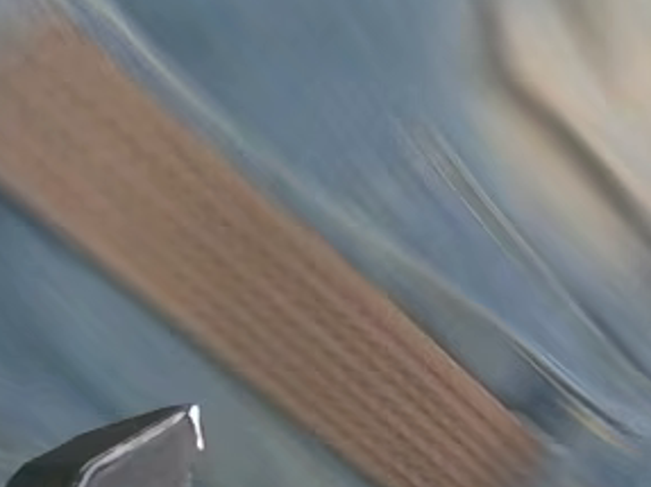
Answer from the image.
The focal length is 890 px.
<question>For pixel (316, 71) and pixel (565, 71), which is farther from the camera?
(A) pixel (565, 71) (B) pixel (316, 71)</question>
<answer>A</answer>
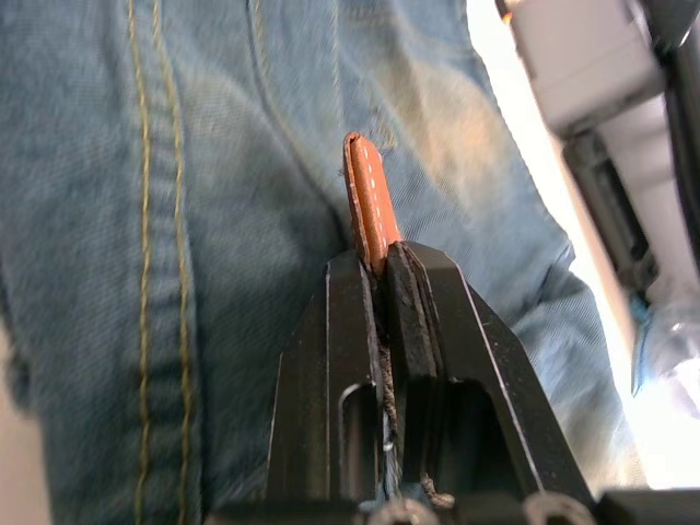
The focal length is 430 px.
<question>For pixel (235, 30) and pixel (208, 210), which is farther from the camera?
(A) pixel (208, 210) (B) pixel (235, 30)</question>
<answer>B</answer>
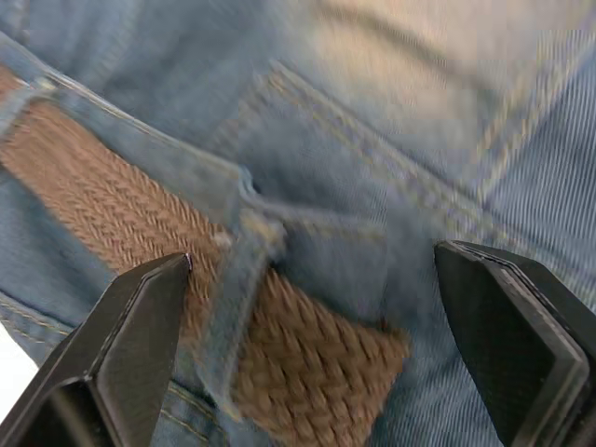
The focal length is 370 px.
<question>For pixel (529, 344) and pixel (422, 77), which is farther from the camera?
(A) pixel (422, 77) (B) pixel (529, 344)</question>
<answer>A</answer>
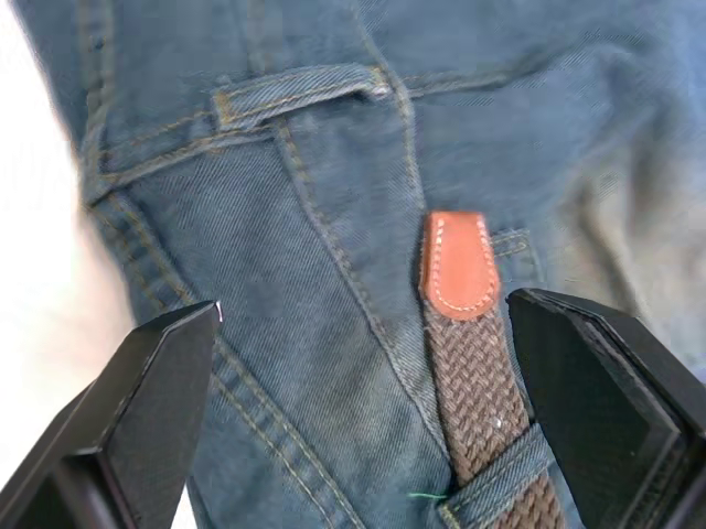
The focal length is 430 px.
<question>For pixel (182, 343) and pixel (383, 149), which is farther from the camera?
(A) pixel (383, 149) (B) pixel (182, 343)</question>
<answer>A</answer>
